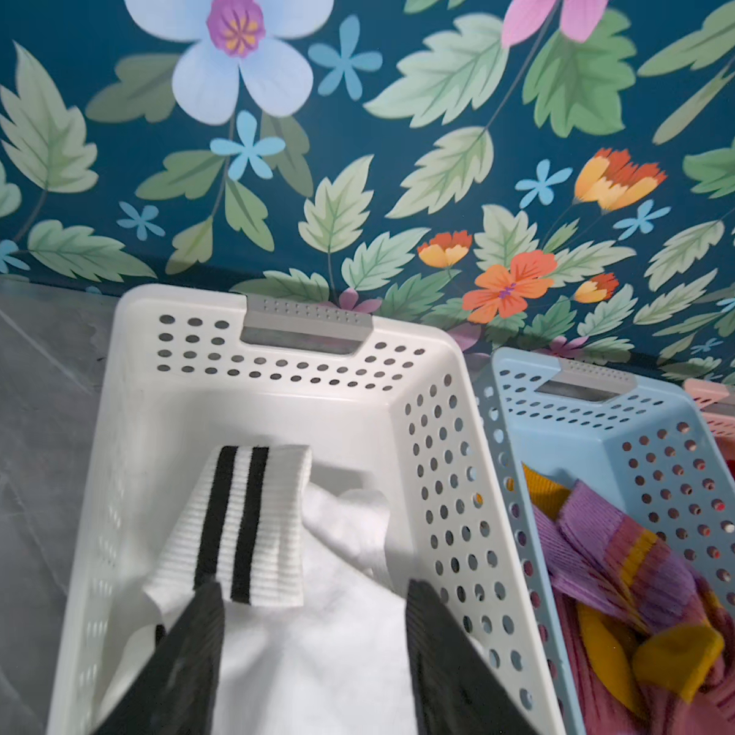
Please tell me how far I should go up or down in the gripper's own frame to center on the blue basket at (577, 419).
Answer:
117 mm down
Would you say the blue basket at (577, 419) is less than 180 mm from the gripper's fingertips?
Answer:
no
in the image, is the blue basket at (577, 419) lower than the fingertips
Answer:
no
